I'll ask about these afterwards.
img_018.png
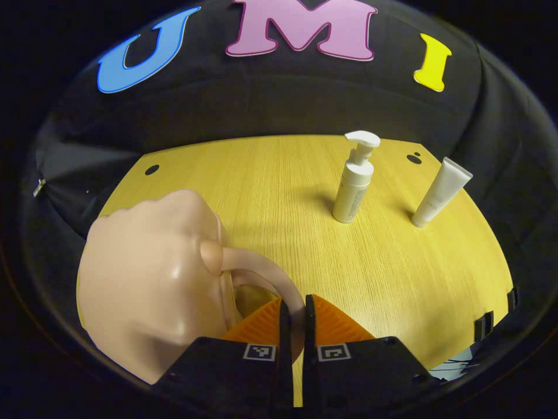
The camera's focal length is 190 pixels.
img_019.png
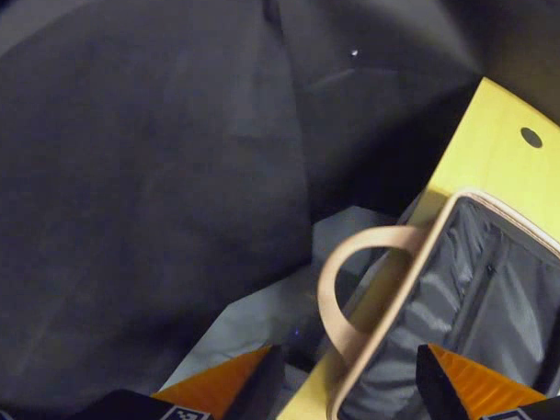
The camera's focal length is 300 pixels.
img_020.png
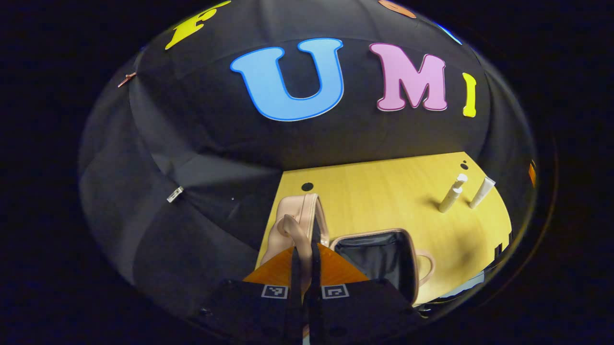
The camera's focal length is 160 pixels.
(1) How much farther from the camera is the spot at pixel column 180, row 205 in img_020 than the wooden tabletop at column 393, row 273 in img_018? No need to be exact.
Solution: 244 millimeters
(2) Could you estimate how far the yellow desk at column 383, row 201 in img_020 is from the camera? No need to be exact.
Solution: ~558 millimeters
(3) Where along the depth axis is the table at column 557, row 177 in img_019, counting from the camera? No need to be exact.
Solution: ~366 millimeters
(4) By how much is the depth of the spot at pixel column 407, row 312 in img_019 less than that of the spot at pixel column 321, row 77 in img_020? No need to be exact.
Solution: 154 millimeters
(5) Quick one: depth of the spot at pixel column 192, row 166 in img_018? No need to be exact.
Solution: ~513 millimeters
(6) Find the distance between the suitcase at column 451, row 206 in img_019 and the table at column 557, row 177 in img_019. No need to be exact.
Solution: ~352 millimeters
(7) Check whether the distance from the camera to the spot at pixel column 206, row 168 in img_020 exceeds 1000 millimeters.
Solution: no
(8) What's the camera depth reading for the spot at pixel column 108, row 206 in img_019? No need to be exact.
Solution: ~418 millimeters
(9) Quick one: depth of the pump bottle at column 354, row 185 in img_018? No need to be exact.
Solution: ~274 millimeters
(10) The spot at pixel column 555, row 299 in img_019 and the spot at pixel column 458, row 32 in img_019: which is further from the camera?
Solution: the spot at pixel column 458, row 32 in img_019
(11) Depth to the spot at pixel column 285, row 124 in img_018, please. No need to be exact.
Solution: ~538 millimeters
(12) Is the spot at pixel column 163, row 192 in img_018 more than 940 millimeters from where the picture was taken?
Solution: no
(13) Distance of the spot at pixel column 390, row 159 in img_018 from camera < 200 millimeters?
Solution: no
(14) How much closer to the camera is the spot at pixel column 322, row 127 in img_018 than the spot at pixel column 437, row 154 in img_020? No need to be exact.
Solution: 129 millimeters
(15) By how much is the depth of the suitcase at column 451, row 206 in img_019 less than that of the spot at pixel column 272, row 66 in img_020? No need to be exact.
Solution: 71 millimeters
